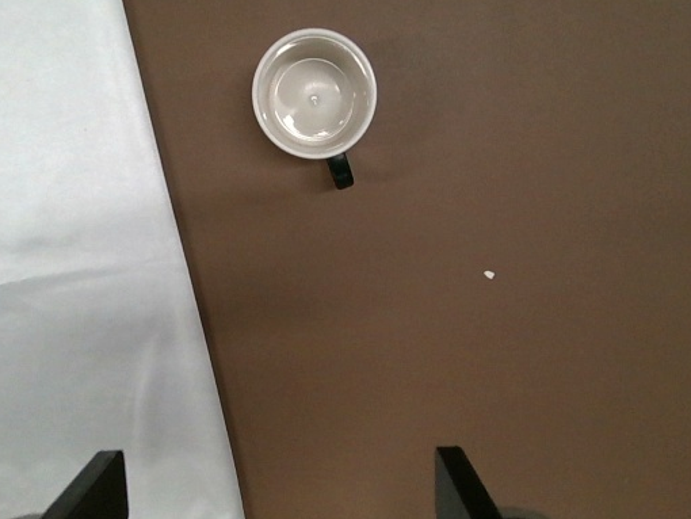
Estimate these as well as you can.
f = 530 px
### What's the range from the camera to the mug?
47.4 cm.

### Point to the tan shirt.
Not in this picture.

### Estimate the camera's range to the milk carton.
Milk carton not visible.

